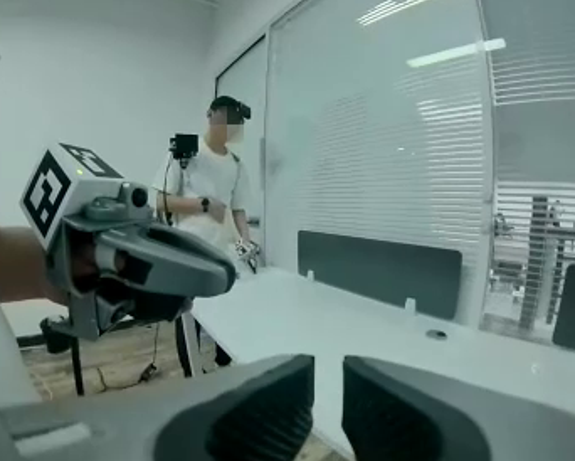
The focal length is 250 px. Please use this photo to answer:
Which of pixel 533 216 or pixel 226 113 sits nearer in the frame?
pixel 533 216

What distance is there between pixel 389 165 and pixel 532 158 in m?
0.477

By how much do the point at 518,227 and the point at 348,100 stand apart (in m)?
0.820

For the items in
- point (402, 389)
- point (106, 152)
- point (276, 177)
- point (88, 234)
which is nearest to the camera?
point (402, 389)

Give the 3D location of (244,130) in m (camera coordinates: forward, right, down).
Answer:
(1.716, -0.309, -0.694)

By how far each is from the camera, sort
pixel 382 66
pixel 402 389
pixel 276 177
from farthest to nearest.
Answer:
1. pixel 276 177
2. pixel 382 66
3. pixel 402 389

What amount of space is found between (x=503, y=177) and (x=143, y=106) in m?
2.607

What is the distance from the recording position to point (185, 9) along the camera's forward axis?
2093mm

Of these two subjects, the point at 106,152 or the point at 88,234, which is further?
the point at 106,152

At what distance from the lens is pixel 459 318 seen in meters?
0.676

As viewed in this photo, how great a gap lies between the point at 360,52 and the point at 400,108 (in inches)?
14.07

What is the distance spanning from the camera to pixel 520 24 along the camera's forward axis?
44.4 centimetres

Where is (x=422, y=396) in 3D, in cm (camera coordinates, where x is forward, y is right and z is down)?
(6.5, 4.1, 5.3)

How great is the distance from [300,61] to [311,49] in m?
0.099

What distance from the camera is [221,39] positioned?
81.69 inches

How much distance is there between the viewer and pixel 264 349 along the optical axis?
2.155 ft

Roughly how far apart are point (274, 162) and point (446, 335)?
121.2 cm

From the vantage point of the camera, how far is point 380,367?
8.9 cm

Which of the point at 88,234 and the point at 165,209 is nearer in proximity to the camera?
the point at 88,234

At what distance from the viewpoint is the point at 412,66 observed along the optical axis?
0.749 meters

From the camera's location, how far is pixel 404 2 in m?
0.731

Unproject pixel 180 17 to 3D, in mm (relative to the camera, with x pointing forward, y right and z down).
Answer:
(2086, -1153, -2131)

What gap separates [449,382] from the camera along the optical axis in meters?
0.068
